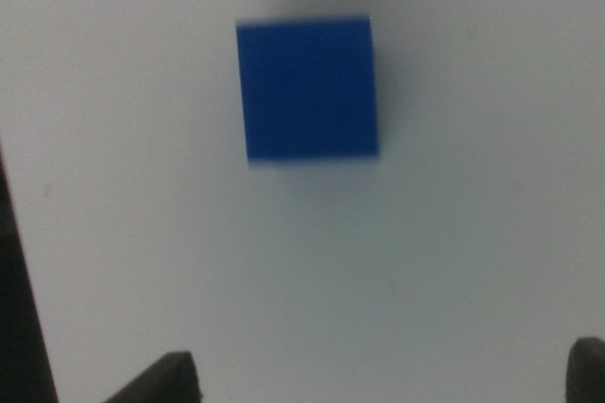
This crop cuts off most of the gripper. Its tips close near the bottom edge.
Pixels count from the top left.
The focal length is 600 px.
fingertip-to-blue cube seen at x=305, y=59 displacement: left 26 millimeters; up 55 millimeters; forward 127 millimeters
